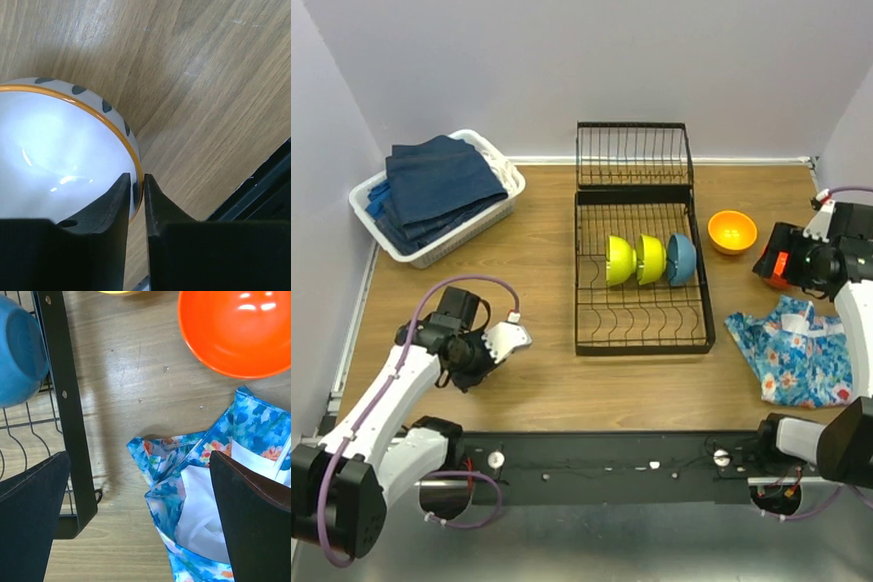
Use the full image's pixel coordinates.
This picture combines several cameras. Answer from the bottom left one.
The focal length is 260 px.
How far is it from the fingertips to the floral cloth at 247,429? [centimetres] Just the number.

13.8

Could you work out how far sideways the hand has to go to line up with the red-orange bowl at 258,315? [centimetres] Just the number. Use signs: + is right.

10.6

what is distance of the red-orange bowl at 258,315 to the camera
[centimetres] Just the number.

23.6

